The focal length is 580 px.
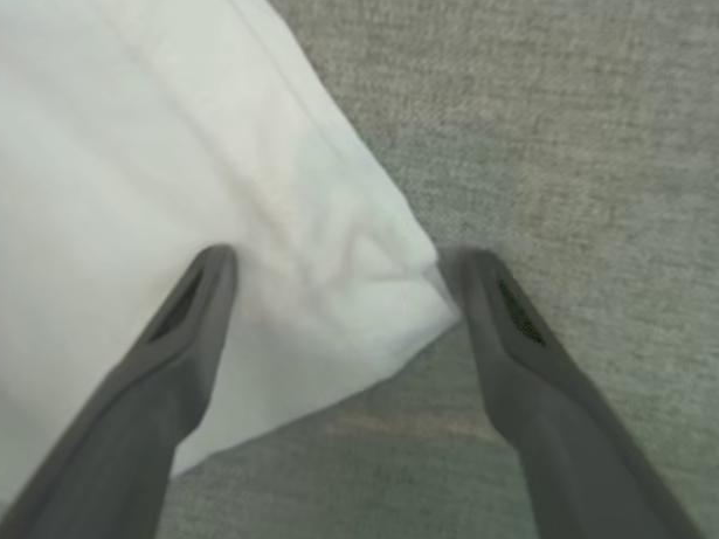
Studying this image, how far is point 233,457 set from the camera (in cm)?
11.2

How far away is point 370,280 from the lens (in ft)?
0.316

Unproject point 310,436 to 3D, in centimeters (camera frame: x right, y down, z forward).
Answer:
(-0.9, 3.1, 10.9)

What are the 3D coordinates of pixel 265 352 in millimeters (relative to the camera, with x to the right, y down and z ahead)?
(-17, 15, 103)

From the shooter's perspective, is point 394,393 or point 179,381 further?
point 394,393

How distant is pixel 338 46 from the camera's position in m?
0.088

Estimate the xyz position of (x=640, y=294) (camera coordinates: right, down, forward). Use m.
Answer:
(0.045, 0.004, 0.095)

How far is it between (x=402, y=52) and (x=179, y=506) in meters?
0.097

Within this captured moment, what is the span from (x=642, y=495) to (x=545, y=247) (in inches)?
1.53

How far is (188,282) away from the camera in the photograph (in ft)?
0.304

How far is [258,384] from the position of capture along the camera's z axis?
0.346 ft

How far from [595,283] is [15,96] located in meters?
0.103

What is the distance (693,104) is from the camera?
0.086 m

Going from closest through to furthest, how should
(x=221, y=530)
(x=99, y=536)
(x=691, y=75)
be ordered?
(x=99, y=536) → (x=691, y=75) → (x=221, y=530)

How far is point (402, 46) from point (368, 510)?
84 mm

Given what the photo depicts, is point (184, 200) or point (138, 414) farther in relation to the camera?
point (184, 200)

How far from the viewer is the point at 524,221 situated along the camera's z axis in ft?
0.305

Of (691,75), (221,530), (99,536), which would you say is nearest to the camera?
(99,536)

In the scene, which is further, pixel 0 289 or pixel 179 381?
pixel 0 289

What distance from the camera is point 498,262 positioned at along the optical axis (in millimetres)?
94

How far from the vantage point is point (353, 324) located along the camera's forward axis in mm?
99

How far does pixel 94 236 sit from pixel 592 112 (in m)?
0.086

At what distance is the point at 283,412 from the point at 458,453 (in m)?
0.032
